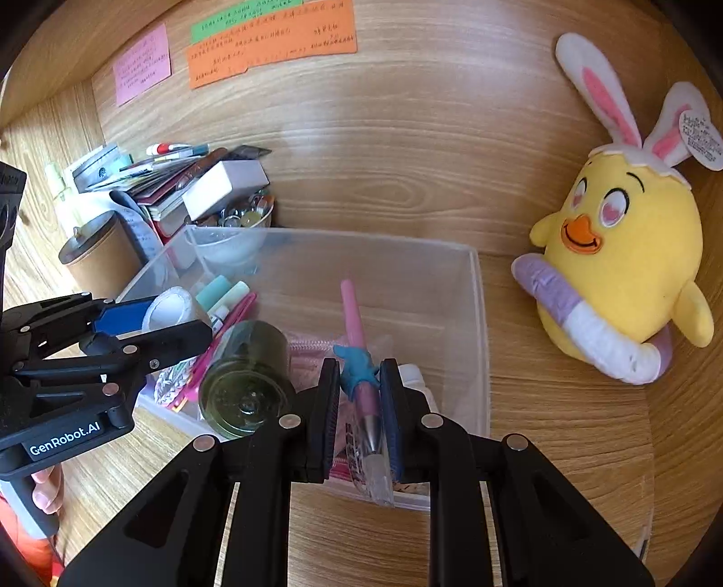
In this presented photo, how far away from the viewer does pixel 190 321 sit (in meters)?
0.132

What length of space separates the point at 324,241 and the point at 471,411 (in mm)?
152

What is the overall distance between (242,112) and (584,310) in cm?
36.2

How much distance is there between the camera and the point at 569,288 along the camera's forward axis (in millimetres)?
139

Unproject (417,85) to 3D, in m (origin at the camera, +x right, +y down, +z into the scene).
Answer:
(0.056, -0.192, 0.191)

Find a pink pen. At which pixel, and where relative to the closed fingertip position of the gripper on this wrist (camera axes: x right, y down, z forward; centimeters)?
(357, 343), offset (0.0, -1.4, 1.0)

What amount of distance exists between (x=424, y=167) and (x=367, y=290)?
5.40 inches

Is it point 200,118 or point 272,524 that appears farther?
point 200,118

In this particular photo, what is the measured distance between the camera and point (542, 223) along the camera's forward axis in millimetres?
232

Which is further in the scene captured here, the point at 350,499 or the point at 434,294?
the point at 434,294

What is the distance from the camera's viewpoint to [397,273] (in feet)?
0.687

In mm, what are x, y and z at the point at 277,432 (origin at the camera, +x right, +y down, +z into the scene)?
(-22, 38, 71)

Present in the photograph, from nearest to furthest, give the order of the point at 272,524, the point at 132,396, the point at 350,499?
the point at 272,524, the point at 132,396, the point at 350,499

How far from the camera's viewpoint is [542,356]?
19.4cm

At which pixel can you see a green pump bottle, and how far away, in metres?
[246, 379], 0.095 metres

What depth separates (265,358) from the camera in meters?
0.103

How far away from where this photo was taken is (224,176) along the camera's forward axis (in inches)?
9.10

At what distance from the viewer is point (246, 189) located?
26.3cm

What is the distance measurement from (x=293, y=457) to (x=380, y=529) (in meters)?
0.112

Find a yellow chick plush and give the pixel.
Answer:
[633,262]

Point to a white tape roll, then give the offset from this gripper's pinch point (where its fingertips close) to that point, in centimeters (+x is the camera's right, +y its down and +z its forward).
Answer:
[174,307], offset (-10.6, -3.2, 0.9)

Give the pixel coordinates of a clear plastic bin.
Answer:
(479, 316)
